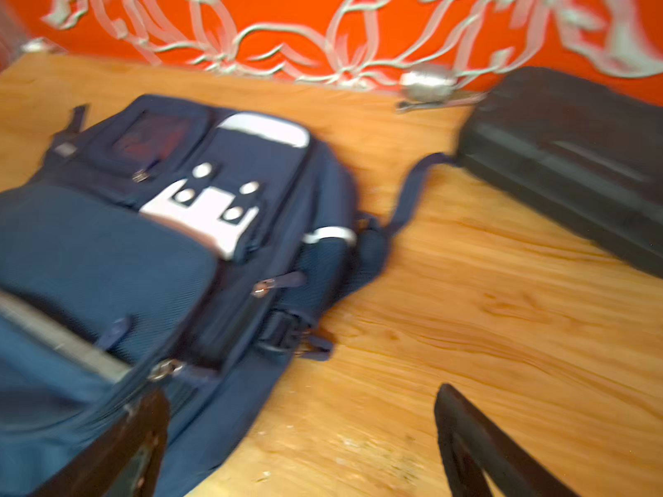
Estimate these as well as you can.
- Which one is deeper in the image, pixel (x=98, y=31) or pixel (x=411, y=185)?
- Pixel (x=98, y=31).
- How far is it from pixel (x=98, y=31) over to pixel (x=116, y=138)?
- 0.370 metres.
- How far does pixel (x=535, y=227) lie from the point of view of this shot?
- 0.336 metres.
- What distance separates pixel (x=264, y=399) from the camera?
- 0.219 metres.
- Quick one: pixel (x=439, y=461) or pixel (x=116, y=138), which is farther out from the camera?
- Pixel (x=116, y=138).
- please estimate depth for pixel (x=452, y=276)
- 0.310 metres.
